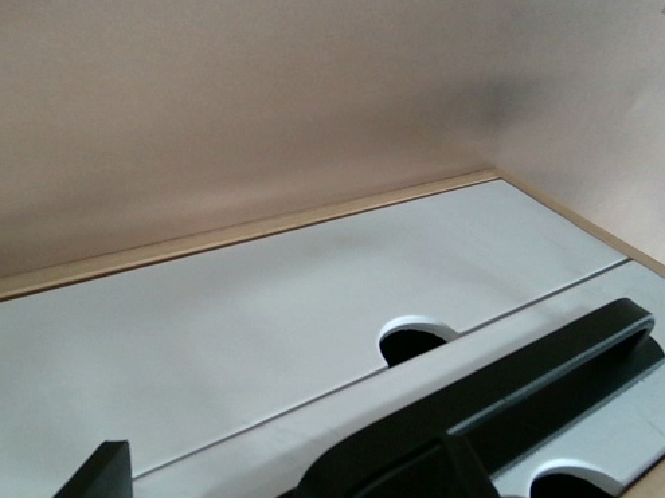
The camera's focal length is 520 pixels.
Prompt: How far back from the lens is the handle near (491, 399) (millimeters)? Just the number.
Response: 178

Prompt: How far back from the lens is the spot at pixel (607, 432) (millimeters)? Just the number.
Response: 200

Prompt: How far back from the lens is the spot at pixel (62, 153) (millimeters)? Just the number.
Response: 205

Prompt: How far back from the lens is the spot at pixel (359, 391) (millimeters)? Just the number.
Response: 207

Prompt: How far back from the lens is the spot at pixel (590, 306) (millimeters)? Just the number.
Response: 264

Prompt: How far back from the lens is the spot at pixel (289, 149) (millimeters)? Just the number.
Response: 271

